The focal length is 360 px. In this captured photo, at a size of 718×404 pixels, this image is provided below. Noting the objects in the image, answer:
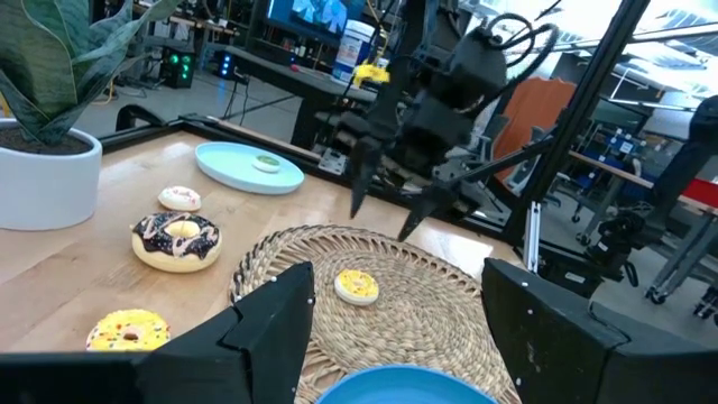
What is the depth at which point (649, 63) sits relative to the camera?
4.399 metres

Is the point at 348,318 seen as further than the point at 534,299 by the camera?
Yes

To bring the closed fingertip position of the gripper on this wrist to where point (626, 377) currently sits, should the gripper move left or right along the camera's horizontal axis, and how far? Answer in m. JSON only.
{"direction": "right", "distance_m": 0.030}

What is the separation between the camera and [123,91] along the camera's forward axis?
11.174 ft

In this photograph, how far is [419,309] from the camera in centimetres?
42.4

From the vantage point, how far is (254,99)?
148.36 inches

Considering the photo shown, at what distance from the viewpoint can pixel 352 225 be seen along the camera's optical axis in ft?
1.970

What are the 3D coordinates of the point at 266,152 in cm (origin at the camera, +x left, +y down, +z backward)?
(19.0, -10.9, -72.3)

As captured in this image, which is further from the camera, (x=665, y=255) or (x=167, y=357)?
(x=665, y=255)

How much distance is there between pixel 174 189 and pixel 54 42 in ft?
0.688

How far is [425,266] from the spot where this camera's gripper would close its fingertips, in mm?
445

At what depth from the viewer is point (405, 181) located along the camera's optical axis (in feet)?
1.345

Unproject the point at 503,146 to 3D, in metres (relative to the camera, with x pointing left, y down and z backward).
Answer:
(-1.377, -0.588, -3.536)

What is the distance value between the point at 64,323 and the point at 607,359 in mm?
335

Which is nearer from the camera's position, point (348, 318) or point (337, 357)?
point (337, 357)

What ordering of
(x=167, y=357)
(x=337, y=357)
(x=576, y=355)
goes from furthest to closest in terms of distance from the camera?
(x=337, y=357) → (x=576, y=355) → (x=167, y=357)

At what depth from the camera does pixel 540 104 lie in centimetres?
343.5

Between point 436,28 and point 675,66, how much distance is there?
544.5 cm

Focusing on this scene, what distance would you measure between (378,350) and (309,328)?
267mm

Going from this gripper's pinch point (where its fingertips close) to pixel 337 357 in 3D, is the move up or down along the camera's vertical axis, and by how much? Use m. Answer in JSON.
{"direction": "down", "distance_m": 0.114}

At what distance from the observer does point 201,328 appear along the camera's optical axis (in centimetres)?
6.6

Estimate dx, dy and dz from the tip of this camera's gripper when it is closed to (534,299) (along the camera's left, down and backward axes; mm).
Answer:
(-27, 1, 32)

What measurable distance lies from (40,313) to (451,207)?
367 millimetres

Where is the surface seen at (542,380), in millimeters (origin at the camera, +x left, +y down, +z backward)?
(-38, 37, -76)

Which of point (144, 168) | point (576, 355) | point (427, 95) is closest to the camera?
point (576, 355)

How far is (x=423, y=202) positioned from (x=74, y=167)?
34.3 cm

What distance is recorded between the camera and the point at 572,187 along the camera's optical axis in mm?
4283
